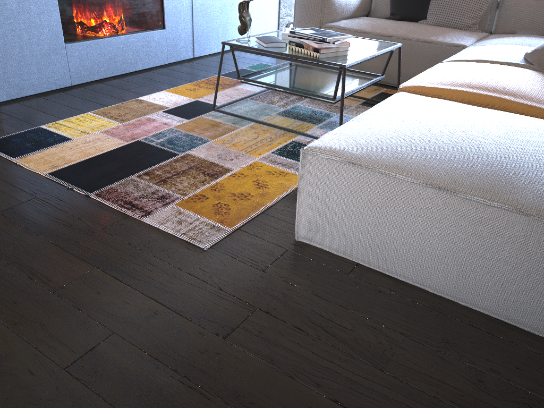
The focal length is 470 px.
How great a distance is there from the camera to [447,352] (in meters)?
1.23

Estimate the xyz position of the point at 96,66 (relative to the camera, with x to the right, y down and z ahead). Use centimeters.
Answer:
(-119, -95, 320)

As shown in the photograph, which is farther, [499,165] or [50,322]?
[499,165]

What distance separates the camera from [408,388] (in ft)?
3.69

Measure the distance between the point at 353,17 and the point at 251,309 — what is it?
3256mm

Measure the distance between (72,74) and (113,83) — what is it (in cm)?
27

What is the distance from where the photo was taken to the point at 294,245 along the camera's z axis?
1.63m

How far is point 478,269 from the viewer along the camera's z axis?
1.29 metres

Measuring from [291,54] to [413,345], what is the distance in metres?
1.63

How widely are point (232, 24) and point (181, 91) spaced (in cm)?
144

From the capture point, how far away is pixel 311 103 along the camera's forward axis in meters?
3.02

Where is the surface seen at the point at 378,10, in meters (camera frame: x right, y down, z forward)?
(0.91, -1.68, 4.02)

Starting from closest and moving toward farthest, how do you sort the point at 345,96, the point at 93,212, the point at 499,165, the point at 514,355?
the point at 514,355 < the point at 499,165 < the point at 93,212 < the point at 345,96

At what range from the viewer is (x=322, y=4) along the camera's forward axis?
11.7 feet

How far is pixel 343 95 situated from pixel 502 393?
1.55 metres

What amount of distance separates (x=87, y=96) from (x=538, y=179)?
8.51 ft

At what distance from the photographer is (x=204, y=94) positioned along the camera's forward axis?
3.09 metres

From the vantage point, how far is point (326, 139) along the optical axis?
1537 mm

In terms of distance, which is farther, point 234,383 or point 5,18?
point 5,18

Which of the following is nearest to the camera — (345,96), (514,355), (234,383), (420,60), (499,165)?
(234,383)

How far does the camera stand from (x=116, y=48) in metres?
3.29

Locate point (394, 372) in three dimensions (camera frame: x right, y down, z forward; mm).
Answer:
(304, 408, 1164)

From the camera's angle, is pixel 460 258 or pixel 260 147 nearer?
pixel 460 258
